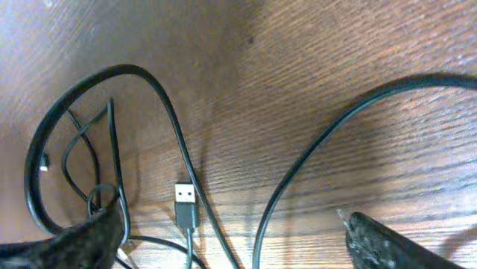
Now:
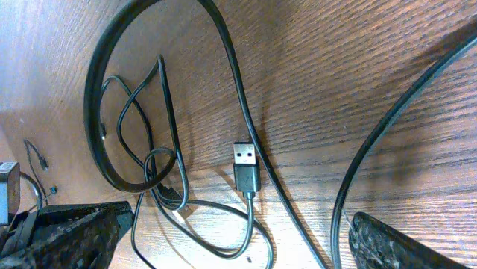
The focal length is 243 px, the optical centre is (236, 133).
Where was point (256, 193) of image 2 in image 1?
[195, 229]
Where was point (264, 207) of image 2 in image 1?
[202, 242]
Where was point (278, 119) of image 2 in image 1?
[214, 163]
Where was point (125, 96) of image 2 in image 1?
[74, 130]
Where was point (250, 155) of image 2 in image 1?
[189, 193]
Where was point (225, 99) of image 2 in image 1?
[170, 141]
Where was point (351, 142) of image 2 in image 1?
[271, 186]
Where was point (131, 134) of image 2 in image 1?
[77, 166]
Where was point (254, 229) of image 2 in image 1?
[193, 263]
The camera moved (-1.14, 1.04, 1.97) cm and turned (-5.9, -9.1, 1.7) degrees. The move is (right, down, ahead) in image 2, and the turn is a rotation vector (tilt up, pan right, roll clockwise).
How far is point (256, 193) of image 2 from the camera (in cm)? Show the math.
In image 1: (195, 229)
Lens distortion: small
With the camera's turn undone = (195, 229) rotated by (5.9, 9.1, -1.7) degrees = (237, 201)
Parallax in x = 237 - 256 = -19 px
Pixels from centre = 237 - 236 = 1 px
Depth = (focal length * move right - pixels from centre * move ahead) / parallax = (243 * (-1.14) - 1 * 1.97) / (-19) = (-277.02 - 1.97) / (-19) = -278.99 / (-19) = 14.7 cm
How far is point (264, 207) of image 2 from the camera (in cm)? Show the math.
In image 1: (202, 242)
Lens distortion: small
With the camera's turn undone = (202, 242) rotated by (5.9, 9.1, -1.7) degrees = (244, 213)
Parallax in x = 244 - 264 = -20 px
Pixels from centre = 244 - 236 = 8 px
Depth = (focal length * move right - pixels from centre * move ahead) / parallax = (243 * (-1.14) - 8 * 1.97) / (-20) = (-277.02 - 15.76) / (-20) = -292.78 / (-20) = 14.6 cm
